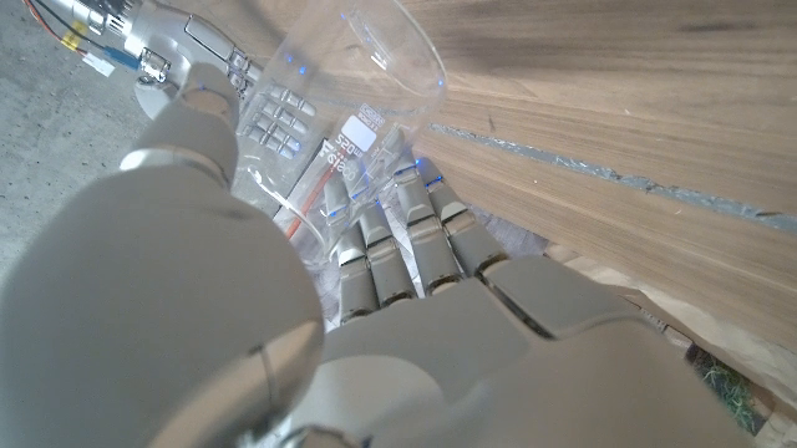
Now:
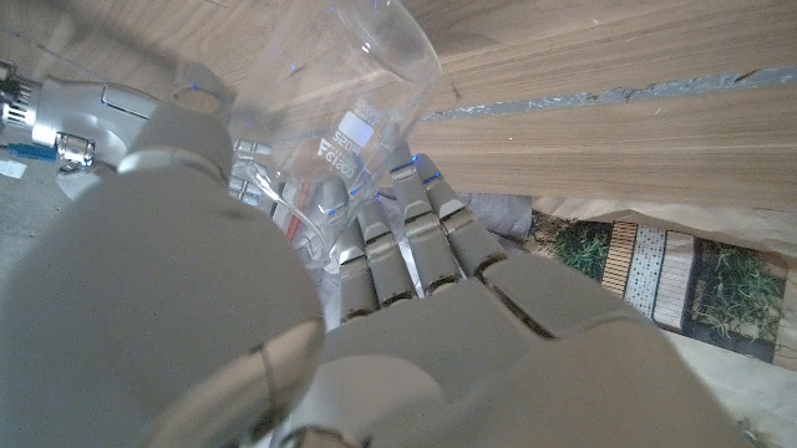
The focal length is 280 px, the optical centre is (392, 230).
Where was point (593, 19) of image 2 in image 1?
[625, 109]
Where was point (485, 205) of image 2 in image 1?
[501, 231]
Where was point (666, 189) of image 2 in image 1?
[679, 286]
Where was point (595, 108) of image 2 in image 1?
[618, 187]
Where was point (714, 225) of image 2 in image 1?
[718, 340]
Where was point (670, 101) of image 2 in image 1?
[691, 208]
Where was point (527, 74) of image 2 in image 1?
[558, 132]
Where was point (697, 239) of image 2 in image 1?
[695, 346]
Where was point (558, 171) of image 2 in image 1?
[576, 227]
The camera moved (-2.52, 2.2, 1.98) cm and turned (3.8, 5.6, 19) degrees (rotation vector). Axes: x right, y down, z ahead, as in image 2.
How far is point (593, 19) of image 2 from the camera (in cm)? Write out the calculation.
Same point in image 1: (625, 109)
Lens distortion: small, but non-square pixels can throw off triangulation
Estimated depth ≈ 17.4 cm
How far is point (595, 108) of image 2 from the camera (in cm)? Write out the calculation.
Same point in image 1: (618, 187)
Lens distortion: small, but non-square pixels can throw off triangulation
Estimated depth ≈ 24.8 cm
